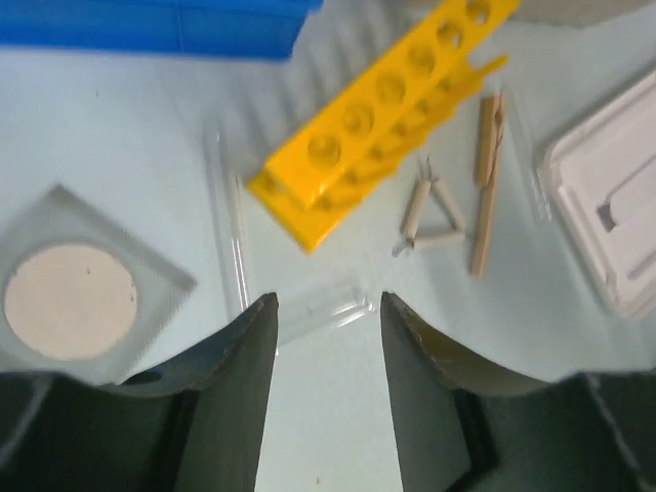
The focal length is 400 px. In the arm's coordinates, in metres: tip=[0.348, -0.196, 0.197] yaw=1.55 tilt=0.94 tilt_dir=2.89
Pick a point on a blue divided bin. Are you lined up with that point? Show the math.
Blue divided bin: at (215, 28)
Going straight down, the gripper lands at: (261, 275)
Offset right in the picture ≈ -0.037 m
Offset up in the picture ≈ 0.171 m
Picture right, in the arm's axes = (cos(yaw), sin(yaw)) = (cos(1.55), sin(1.55)) = (0.021, 1.000)
Picture up, in the arm's axes = (-sin(yaw), cos(yaw)) = (-1.000, 0.021)
Move = offset right × picture right + offset up × picture up = -0.037 × (0.021, 1.000) + 0.171 × (-1.000, 0.021) = (-0.172, -0.033) m
Target = tip + move = (0.348, -0.196) + (-0.172, -0.033) = (0.176, -0.229) m
Length of the move = √((-0.172)² + (-0.033)²) = 0.175 m
Lined up (within 0.02 m)? 0.175 ≥ 0.02, so no
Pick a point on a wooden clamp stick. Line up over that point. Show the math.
Wooden clamp stick: at (493, 108)
Going straight down, the gripper lands at: (261, 275)
Offset right in the picture ≈ 0.223 m
Offset up in the picture ≈ 0.158 m
Picture right, in the arm's axes = (cos(yaw), sin(yaw)) = (cos(1.55), sin(1.55)) = (0.021, 1.000)
Picture up, in the arm's axes = (-sin(yaw), cos(yaw)) = (-1.000, 0.021)
Move = offset right × picture right + offset up × picture up = 0.223 × (0.021, 1.000) + 0.158 × (-1.000, 0.021) = (-0.153, 0.226) m
Target = tip + move = (0.348, -0.196) + (-0.153, 0.226) = (0.195, 0.030) m
Length of the move = √((-0.153)² + 0.226²) = 0.273 m
Lined up already (within 0.02 m)? 0.273 ≥ 0.02, so no
